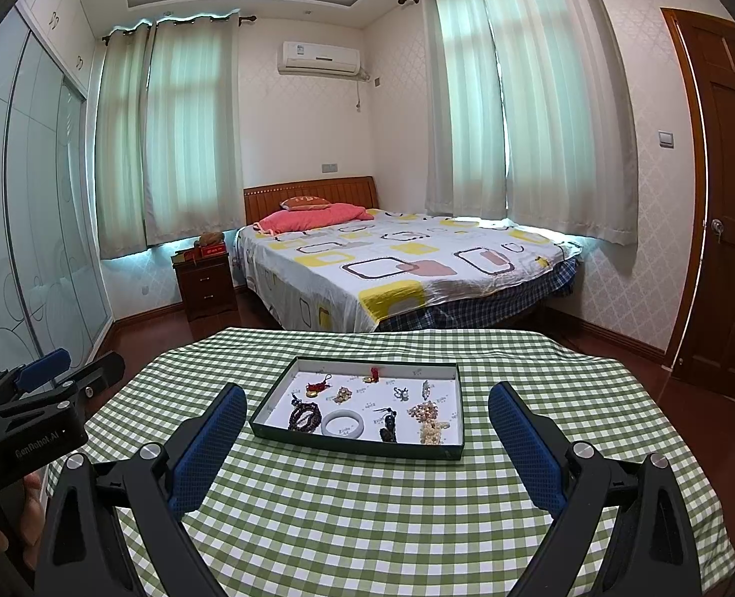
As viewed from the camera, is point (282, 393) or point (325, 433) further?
point (282, 393)

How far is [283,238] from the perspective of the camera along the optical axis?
1983 mm

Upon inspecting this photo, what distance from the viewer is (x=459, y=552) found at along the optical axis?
0.821 feet

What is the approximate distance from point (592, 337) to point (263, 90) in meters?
3.362

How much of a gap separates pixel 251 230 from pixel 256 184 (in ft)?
1.724

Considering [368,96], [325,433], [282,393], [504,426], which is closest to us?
[504,426]

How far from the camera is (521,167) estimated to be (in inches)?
64.39

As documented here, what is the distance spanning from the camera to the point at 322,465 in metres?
0.401

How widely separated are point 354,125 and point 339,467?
3267 millimetres

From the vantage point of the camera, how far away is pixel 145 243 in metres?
2.049

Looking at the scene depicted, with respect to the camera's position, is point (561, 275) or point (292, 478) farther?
point (561, 275)

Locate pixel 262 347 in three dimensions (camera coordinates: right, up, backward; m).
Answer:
(-0.266, -0.124, -0.746)

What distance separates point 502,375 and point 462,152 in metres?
1.894

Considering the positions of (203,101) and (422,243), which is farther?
(203,101)

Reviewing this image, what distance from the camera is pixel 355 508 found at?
0.328 m

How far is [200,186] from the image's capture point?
2.245 meters

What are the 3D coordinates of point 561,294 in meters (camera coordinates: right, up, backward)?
(1.170, 0.025, -1.598)

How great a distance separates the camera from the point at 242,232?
2.381 metres

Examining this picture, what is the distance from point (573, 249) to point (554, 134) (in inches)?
26.95

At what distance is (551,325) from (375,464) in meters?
1.761

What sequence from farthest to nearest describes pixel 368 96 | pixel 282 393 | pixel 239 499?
pixel 368 96
pixel 282 393
pixel 239 499

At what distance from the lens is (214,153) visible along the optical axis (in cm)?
222.2

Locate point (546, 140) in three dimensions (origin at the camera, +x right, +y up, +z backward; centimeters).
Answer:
(105.4, 93.3, -141.9)
